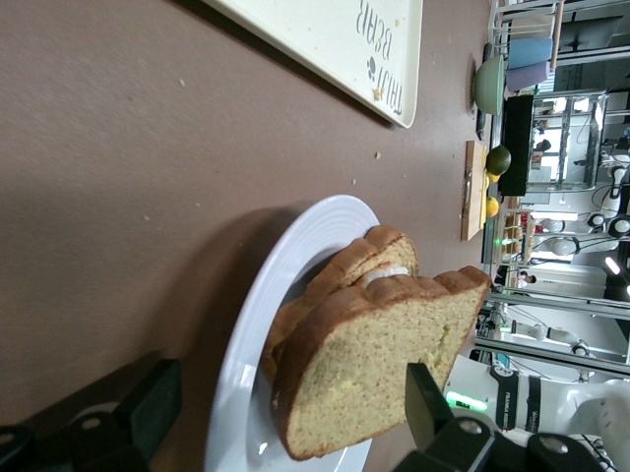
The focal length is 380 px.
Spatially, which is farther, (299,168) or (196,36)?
(299,168)

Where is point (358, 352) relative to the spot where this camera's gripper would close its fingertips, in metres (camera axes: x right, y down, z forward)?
(0.031, -0.005, 0.032)

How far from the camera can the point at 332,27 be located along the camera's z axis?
25.8 centimetres

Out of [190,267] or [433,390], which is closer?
[433,390]

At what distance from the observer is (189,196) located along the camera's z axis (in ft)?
0.532

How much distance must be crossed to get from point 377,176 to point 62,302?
0.295 meters

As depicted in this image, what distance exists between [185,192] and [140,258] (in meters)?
0.034

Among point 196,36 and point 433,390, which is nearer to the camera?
point 433,390

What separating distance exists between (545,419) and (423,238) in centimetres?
47.9

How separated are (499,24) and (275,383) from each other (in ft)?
4.144

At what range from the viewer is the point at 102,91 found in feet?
0.412

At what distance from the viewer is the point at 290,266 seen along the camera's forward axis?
6.99 inches

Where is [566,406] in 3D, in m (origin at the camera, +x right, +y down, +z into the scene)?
(0.480, 0.321, 0.730)

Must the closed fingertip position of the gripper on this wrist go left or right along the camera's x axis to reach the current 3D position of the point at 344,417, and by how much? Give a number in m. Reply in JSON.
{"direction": "right", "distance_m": 0.025}

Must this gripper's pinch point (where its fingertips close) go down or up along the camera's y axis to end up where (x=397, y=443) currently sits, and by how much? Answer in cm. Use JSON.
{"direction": "down", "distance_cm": 21.4}

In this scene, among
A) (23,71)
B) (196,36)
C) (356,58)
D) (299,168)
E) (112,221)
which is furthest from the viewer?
(356,58)

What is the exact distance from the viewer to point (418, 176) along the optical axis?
514mm

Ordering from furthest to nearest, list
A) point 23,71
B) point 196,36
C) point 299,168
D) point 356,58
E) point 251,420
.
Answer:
point 356,58 > point 299,168 > point 251,420 > point 196,36 > point 23,71

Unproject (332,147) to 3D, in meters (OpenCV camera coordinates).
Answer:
(0.010, -0.068, 0.278)

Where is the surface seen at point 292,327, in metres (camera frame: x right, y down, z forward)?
(-0.013, 0.045, 0.196)

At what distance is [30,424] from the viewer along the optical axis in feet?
0.374

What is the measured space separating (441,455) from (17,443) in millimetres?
107

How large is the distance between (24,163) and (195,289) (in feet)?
0.264

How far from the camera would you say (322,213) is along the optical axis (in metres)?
0.199

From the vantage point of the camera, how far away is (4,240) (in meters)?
0.104

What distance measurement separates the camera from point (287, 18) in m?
0.211

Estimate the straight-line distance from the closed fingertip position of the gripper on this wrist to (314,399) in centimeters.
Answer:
3.3
